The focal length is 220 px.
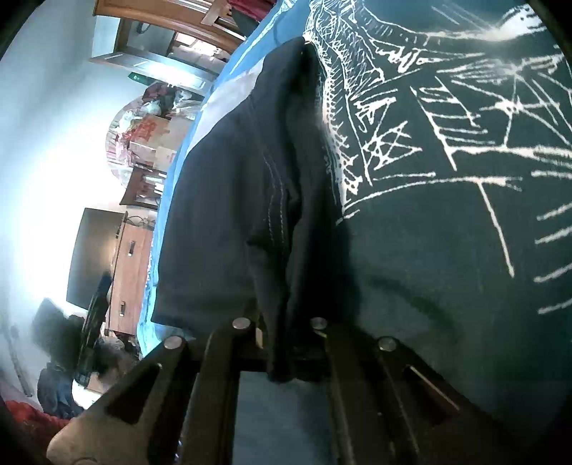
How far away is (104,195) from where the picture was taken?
158.1cm

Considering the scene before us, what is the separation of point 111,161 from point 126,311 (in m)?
1.427

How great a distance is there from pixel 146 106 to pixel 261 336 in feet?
8.118

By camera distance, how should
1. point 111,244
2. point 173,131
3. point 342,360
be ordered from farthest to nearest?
1. point 173,131
2. point 111,244
3. point 342,360

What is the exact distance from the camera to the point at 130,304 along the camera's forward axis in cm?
121.3

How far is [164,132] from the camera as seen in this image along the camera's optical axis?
1.631 meters

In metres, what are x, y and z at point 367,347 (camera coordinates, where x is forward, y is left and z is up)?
(0.068, -0.032, -0.044)

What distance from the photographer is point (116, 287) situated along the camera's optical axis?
3.889 ft

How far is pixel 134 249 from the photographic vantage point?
4.331 ft

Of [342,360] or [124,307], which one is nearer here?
[342,360]

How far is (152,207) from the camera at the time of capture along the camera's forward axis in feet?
5.844

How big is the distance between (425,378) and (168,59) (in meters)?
3.248

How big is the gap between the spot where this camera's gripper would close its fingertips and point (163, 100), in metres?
2.502

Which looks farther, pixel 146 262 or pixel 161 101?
pixel 161 101

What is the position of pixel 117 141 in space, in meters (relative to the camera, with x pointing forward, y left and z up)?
(1.531, 1.554, 0.820)

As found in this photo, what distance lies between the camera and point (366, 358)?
2.49 inches

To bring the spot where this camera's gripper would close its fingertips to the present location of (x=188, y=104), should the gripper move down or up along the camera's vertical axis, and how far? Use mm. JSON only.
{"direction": "up", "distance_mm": 1313}

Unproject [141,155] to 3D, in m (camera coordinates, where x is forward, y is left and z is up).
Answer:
(1.603, 1.264, 0.646)

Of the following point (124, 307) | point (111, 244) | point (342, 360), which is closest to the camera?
point (342, 360)

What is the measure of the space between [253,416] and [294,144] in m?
0.170

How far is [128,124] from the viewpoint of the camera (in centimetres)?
152.2

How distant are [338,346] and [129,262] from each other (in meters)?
1.652

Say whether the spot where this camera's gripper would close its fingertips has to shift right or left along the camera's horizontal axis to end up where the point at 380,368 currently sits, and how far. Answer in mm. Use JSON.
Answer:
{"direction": "right", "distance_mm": 33}

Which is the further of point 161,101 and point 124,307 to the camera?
point 161,101

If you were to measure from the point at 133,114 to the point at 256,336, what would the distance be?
7.656ft

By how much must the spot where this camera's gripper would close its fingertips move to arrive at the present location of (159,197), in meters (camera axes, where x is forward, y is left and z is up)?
(1.698, 1.150, 0.320)

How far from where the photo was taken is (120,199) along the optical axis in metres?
1.683
